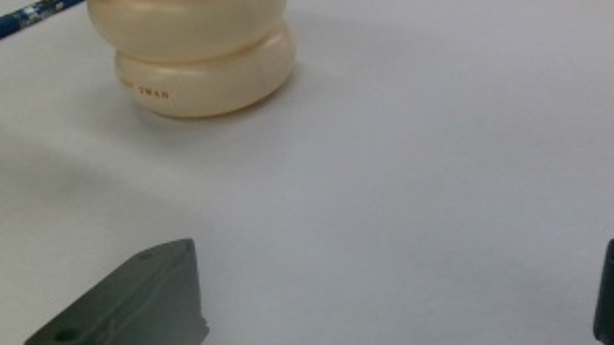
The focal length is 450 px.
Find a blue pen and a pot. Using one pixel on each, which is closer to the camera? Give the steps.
Blue pen: pixel (15, 17), depth ≈ 35.2 cm
Pot: pixel (193, 42), depth ≈ 21.2 cm
Compare the depths: 21.2 < 35.2
Closer: pot
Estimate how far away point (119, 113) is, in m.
0.258
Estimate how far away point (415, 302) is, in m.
0.157
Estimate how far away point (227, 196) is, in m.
0.201
